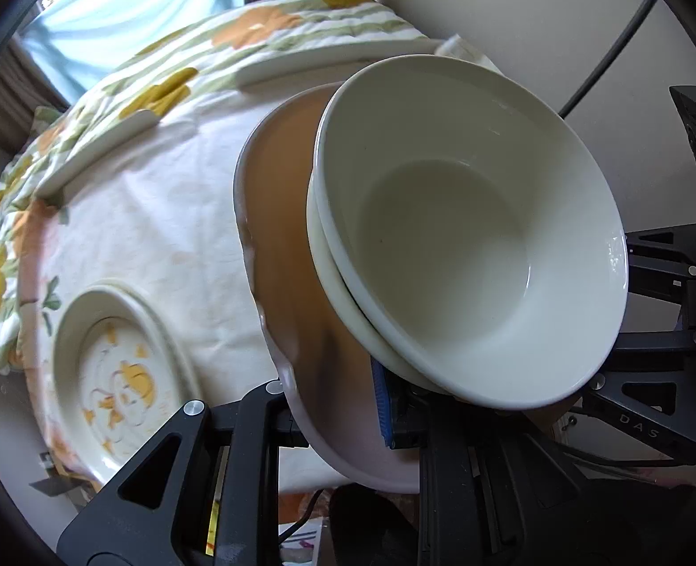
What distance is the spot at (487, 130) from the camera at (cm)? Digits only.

10.5

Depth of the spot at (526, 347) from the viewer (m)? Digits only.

0.077

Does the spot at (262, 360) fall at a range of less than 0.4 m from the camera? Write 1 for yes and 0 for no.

1

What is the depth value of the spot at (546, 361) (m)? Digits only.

0.063

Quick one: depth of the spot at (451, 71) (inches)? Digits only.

3.3

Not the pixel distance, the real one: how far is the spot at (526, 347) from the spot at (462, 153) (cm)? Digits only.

9.7

